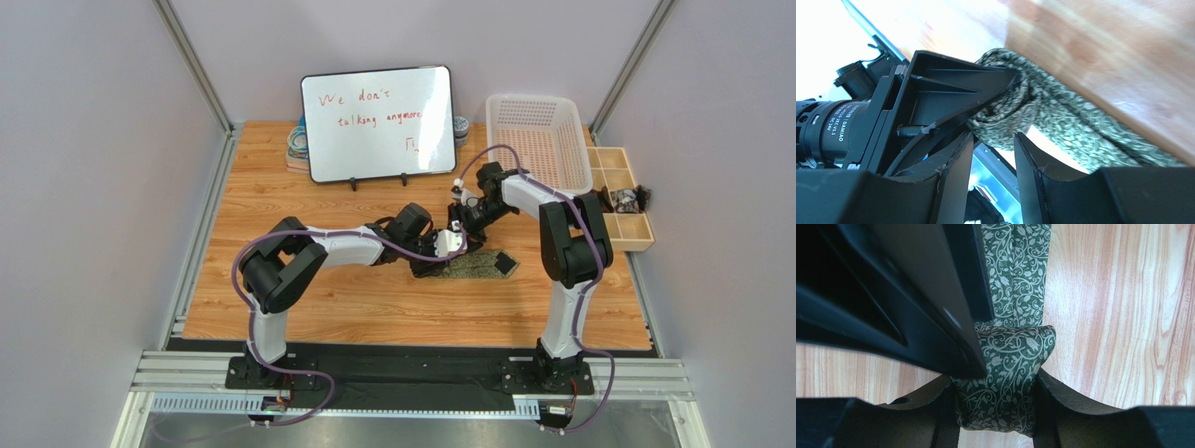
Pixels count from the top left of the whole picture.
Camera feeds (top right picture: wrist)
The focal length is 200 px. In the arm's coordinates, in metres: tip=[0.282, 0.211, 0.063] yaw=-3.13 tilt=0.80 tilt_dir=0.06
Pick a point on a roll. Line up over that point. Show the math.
Roll: pixel (1007, 109)
Where the gripper would land: (1036, 97)
Offset right in the image: about -0.003 m
Offset up in the image: about 0.009 m (measured parallel to the ground, though from here the point appears below the landing spot)
Image right, in the arm's axes = (cos(yaw), sin(yaw)) = (cos(-3.13), sin(-3.13)) = (-1.000, -0.012)
Image up, in the arm's axes = (-sin(yaw), cos(yaw)) = (0.012, -1.000)
Move = offset right * image right + offset up * image up = -0.003 * (-1.000, -0.012) + 0.009 * (0.012, -1.000) = (0.003, -0.009) m
New position = tip + move = (0.282, 0.211) + (0.003, -0.009) = (0.285, 0.202) m
Length of the move = sqrt(0.003^2 + (-0.009)^2) = 0.009 m
Lined up to begin with (within 0.02 m)? 0.009 < 0.02, so yes
